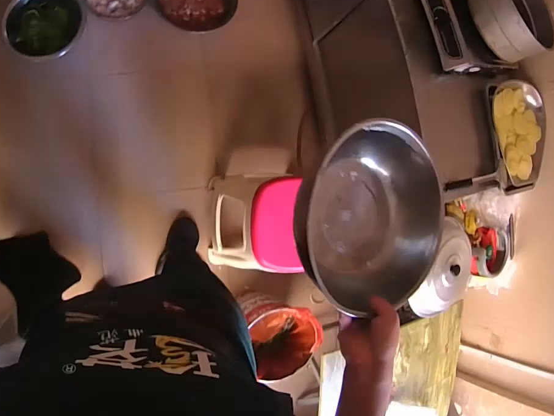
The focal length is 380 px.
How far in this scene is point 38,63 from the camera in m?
1.185

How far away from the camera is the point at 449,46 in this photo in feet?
3.128

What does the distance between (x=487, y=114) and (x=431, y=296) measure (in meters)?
0.580

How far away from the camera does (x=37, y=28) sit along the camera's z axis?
45.60 inches

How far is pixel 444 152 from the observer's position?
3.543 ft

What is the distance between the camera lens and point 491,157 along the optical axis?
1.098 metres

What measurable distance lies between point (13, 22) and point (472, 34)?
1.705m

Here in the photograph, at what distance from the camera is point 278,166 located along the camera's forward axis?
157.3 centimetres

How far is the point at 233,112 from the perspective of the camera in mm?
1541

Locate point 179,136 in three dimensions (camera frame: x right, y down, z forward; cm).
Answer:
(-39.7, -29.2, 148.2)

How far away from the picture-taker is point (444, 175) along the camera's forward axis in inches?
43.80

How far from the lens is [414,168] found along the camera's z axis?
538mm

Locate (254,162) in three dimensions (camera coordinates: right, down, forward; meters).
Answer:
(-0.094, -0.191, 1.563)

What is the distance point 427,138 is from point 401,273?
666mm

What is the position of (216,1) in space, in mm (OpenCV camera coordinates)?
(-234, -915, 1478)
